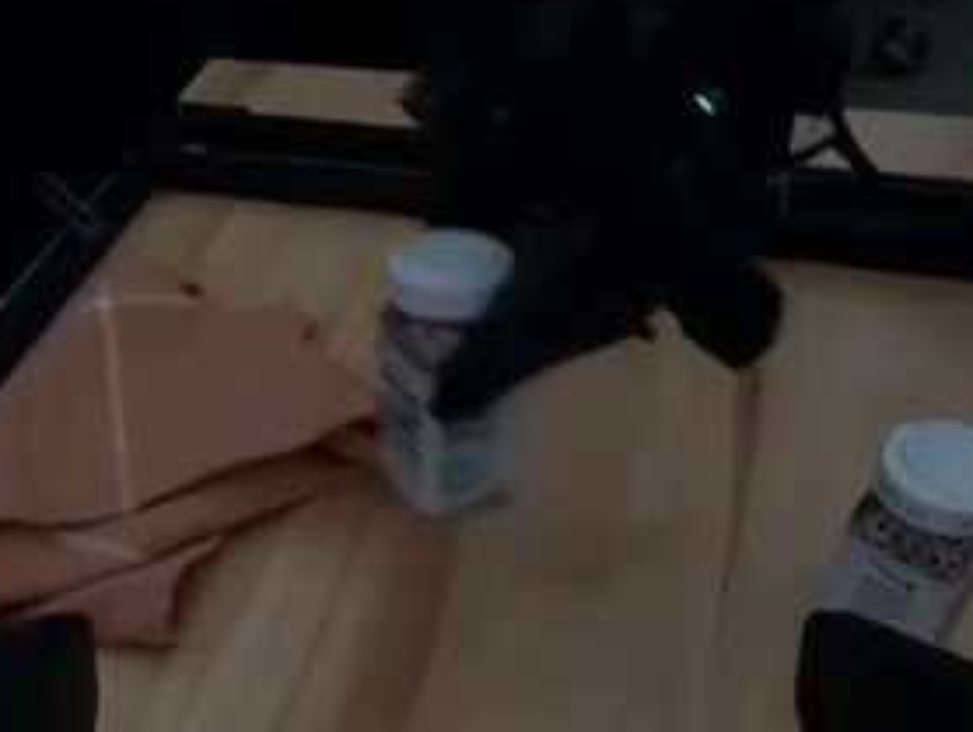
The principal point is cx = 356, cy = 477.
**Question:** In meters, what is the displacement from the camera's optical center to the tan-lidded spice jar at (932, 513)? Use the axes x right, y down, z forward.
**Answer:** (0.193, 0.012, 0.376)

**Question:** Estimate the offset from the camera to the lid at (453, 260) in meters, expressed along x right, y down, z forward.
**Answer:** (0.035, -0.076, 0.401)

